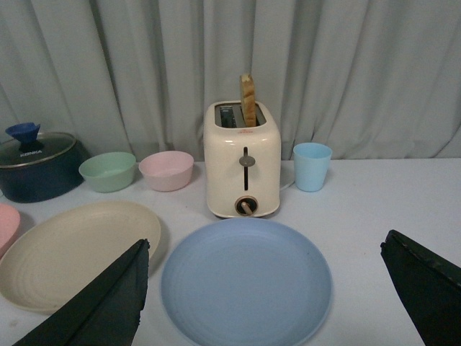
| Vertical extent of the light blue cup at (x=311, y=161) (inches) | 3.2 |
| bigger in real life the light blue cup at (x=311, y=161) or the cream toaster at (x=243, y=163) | cream toaster |
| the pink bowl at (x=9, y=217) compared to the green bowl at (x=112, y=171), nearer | pink bowl |
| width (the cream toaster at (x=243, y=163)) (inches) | 4.9 |
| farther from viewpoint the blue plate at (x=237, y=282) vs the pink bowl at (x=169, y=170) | pink bowl |
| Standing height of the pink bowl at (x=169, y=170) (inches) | 1.8 |
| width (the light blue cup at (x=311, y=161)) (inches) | 2.6 |
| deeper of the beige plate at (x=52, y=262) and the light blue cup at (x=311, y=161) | light blue cup |
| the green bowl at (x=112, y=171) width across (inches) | 4.4 |
